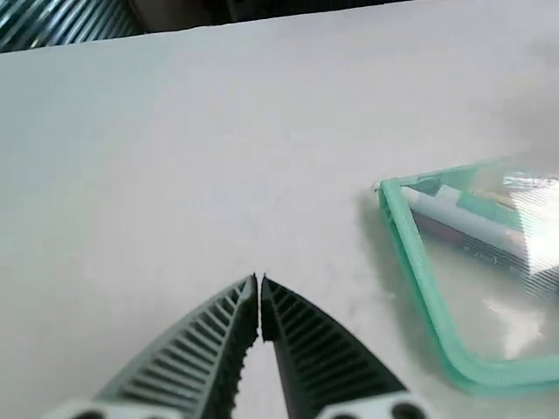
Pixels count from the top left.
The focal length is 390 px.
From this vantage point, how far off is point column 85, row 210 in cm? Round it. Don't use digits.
Twenty-nine centimetres.
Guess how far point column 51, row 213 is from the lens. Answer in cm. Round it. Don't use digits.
Twenty-nine centimetres.
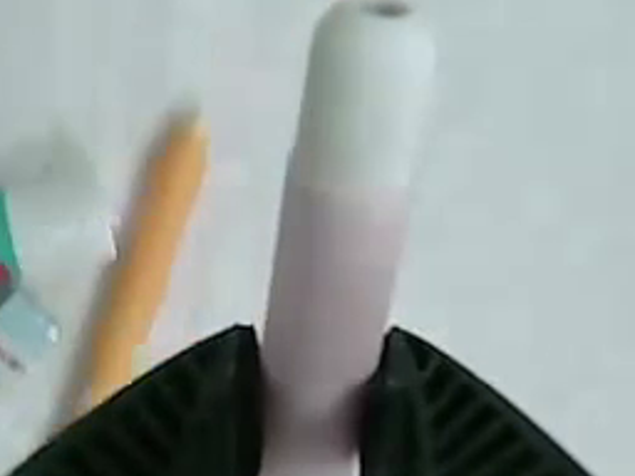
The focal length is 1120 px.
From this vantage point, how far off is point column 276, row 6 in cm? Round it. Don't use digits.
Twenty-seven centimetres.
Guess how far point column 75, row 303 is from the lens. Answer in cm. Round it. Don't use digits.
Twenty-six centimetres.
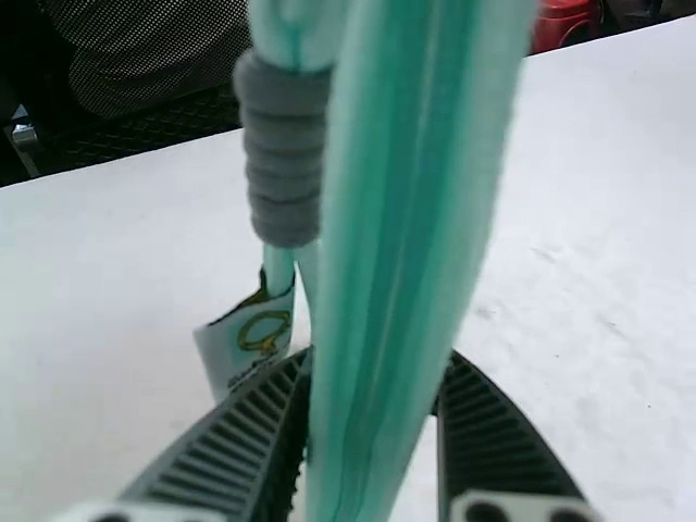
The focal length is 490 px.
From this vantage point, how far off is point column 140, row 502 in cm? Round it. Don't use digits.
Eight centimetres.
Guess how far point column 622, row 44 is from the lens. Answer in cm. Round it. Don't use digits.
Fifty-three centimetres.
